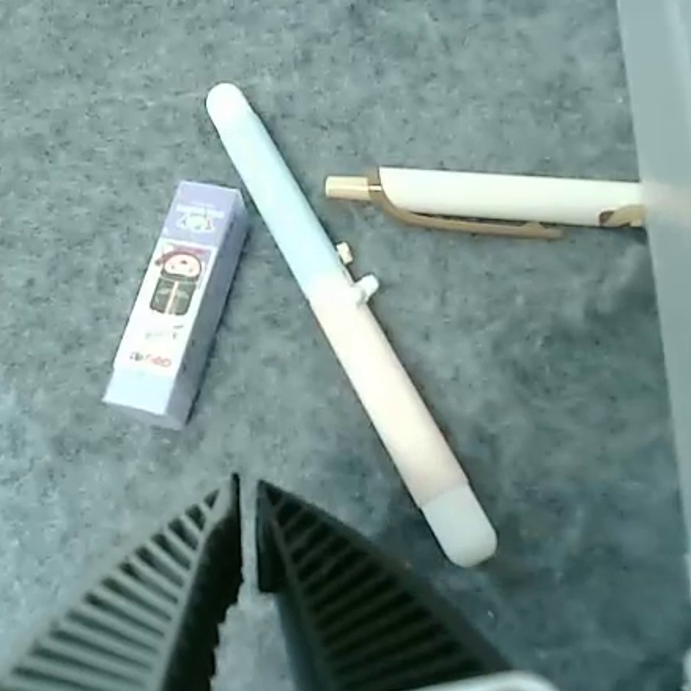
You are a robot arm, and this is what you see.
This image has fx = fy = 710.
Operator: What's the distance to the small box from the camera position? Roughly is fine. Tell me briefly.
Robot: Depth: 16 cm.
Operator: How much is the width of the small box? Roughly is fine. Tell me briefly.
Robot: Somewhere near 2 cm.
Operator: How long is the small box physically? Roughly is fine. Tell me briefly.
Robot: 6 cm or so.
